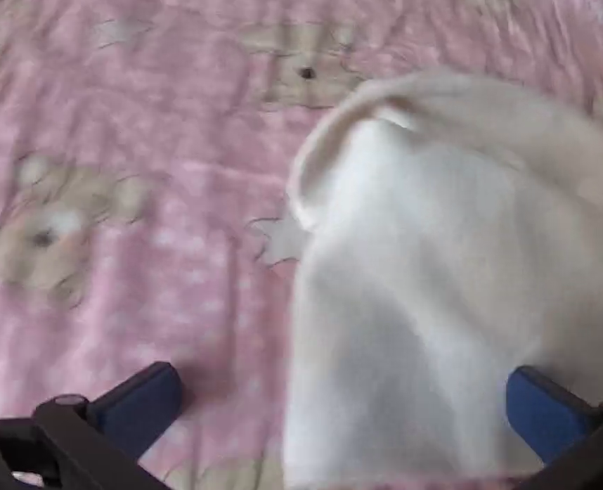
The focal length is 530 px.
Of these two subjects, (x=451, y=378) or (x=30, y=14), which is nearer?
(x=451, y=378)

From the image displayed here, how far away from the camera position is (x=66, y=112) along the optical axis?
18.7cm

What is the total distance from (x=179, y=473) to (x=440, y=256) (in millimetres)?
96

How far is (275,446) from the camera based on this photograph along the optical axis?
0.140 meters

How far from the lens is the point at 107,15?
21.3 centimetres

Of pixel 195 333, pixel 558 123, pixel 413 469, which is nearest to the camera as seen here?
pixel 413 469

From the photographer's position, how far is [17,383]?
0.140m

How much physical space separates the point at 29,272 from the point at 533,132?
0.616 feet

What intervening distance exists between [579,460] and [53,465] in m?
0.094

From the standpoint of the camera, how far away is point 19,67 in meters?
0.196

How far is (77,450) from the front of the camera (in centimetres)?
7.7

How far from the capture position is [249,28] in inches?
8.49

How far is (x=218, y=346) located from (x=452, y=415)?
0.071m

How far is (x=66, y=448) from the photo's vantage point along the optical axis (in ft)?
0.252

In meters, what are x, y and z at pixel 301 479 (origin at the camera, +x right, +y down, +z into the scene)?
(-0.001, 0.064, 0.132)

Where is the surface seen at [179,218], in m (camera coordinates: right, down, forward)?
(-0.041, -0.009, 0.171)

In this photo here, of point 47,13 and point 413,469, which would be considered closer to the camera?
point 413,469

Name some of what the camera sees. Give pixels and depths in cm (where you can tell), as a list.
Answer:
- pink teddy-bear bedsheet (59, 125): 18.4 cm
- crumpled cream garment (516, 266)
